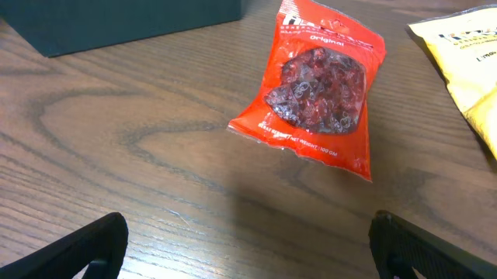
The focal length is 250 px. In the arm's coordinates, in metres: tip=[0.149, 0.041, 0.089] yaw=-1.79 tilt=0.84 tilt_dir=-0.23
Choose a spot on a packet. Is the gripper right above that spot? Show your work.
Packet: pixel (304, 116)
Going straight down, the gripper lands at: (245, 239)
Offset right in the picture ≈ 0.045 m
Offset up in the picture ≈ 0.087 m
Picture right, in the arm's axes = (cos(yaw), sin(yaw)) = (cos(-1.79), sin(-1.79)) = (-0.217, -0.976)
Picture up, in the arm's axes = (-sin(yaw), cos(yaw)) = (0.976, -0.217)
Move = offset right * picture right + offset up * picture up = 0.045 * (-0.217, -0.976) + 0.087 * (0.976, -0.217) = (0.075, -0.063) m
Target = tip + move = (0.149, 0.041) + (0.075, -0.063) = (0.224, -0.022) m
Distance to move = sqrt(0.075^2 + (-0.063)^2) = 0.098 m
Lined up (within 0.02 m)? 0.098 >= 0.02, so no
